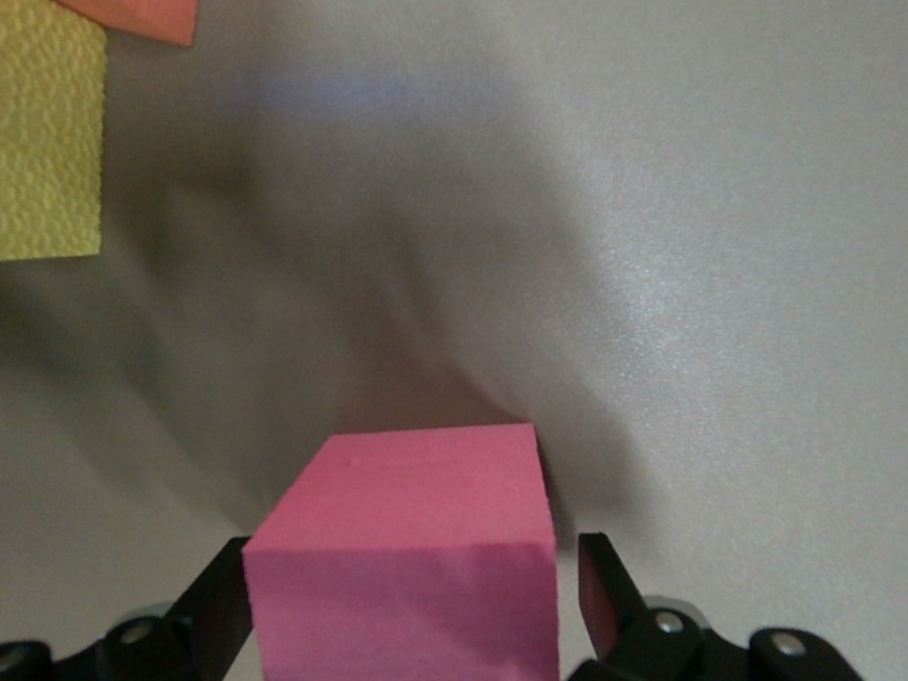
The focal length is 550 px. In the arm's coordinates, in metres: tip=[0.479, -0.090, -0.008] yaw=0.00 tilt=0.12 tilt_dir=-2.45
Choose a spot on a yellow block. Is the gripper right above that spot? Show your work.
Yellow block: at (51, 48)
Going straight down, the gripper lands at: (421, 542)
Gap right in the image ≈ -0.083 m
Gap up in the image ≈ 0.134 m
Image right, in the arm's axes = (cos(yaw), sin(yaw)) = (cos(0.00), sin(0.00)) = (1.000, 0.000)
Image up, in the arm's axes = (-sin(yaw), cos(yaw)) = (0.000, 1.000)
Move = gap right × image right + gap up × image up = -0.083 × (1.000, 0.000) + 0.134 × (0.000, 1.000) = (-0.083, 0.134) m
Goal = tip + move = (0.479, -0.090) + (-0.083, 0.134) = (0.396, 0.044) m
Length of the move = √((-0.083)² + 0.134²) = 0.158 m
Lined up (within 0.02 m)? 0.158 ≥ 0.02, so no
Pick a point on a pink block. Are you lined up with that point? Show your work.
Pink block: at (402, 563)
Going straight down, the gripper lands at: (421, 542)
Gap right in the image ≈ 0.007 m (as if seen from straight overhead; perspective puts the point's pixel left of the landing spot)
Gap up in the image ≈ 0.032 m (as if seen from straight overhead; perspective puts the point's pixel below the landing spot)
Image right, in the arm's axes = (cos(yaw), sin(yaw)) = (cos(0.00), sin(0.00)) = (1.000, 0.000)
Image up, in the arm's axes = (-sin(yaw), cos(yaw)) = (0.000, 1.000)
Move = gap right × image right + gap up × image up = 0.007 × (1.000, 0.000) + 0.032 × (0.000, 1.000) = (0.007, 0.032) m
Goal = tip + move = (0.479, -0.090) + (0.007, 0.032) = (0.486, -0.058) m
Length of the move = √(0.007² + 0.032²) = 0.033 m
Lined up (within 0.02 m)? 0.033 ≥ 0.02, so no
